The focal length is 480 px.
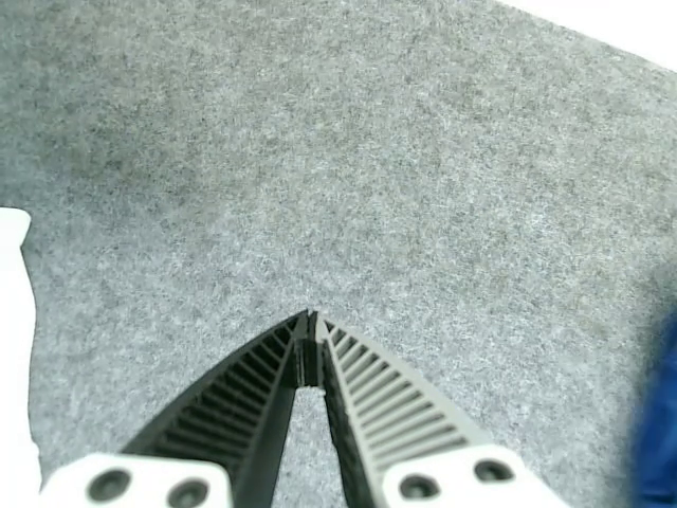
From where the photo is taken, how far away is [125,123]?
0.633 feet

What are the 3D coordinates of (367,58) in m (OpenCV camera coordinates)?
(0.016, -0.083, 0.211)

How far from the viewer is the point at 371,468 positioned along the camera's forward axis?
7.8cm

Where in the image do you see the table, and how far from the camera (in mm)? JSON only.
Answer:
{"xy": [318, 159], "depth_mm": 204}

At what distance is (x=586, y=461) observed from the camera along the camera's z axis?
20.3cm

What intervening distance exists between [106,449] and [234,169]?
0.117m

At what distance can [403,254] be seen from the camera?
0.206m

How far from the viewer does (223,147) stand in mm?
198

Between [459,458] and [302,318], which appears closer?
[459,458]

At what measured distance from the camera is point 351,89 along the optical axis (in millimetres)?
209

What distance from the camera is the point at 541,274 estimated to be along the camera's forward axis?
0.213 m

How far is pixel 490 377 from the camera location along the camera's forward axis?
205 mm

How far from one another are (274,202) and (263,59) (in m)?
0.061

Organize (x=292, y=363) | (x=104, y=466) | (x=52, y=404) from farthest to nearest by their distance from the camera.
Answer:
(x=52, y=404) > (x=292, y=363) > (x=104, y=466)

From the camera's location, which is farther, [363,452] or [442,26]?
[442,26]

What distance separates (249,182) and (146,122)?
0.047 meters

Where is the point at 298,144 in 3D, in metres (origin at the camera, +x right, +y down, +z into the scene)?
(-0.013, -0.044, 0.203)

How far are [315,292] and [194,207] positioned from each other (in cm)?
6.0
